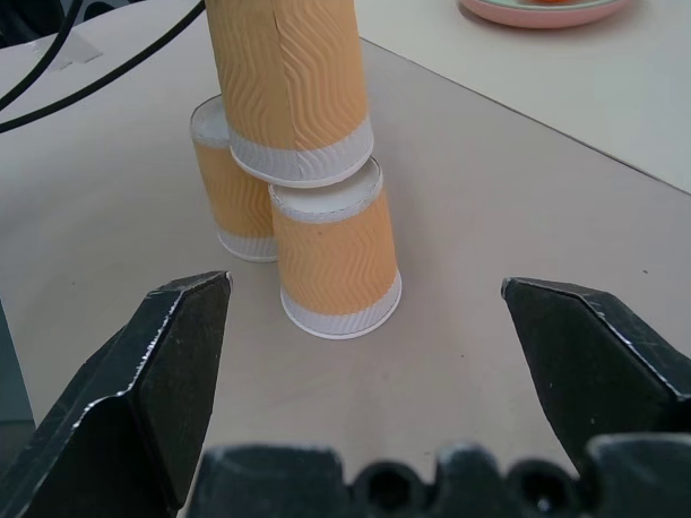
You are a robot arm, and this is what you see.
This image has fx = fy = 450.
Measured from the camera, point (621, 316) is 0.071 metres away.
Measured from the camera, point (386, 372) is 0.230 metres away.
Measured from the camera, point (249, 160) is 0.194 metres away.
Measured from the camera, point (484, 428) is 0.206 metres away.
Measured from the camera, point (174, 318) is 0.069 metres away.
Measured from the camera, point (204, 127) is 0.248 metres away.
